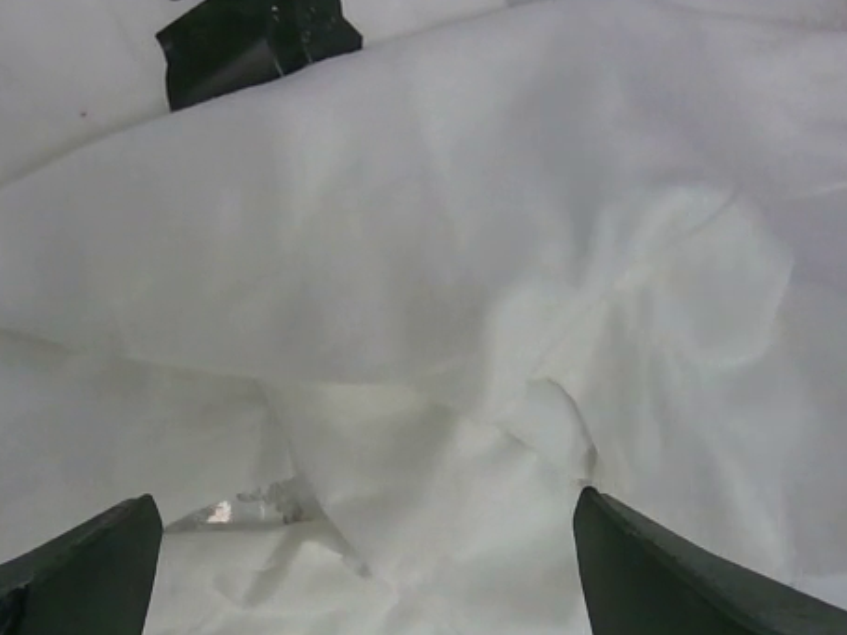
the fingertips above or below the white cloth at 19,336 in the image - below
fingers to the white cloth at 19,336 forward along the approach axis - 2 inches
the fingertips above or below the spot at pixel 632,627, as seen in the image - above
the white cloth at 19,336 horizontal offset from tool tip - left 3 inches
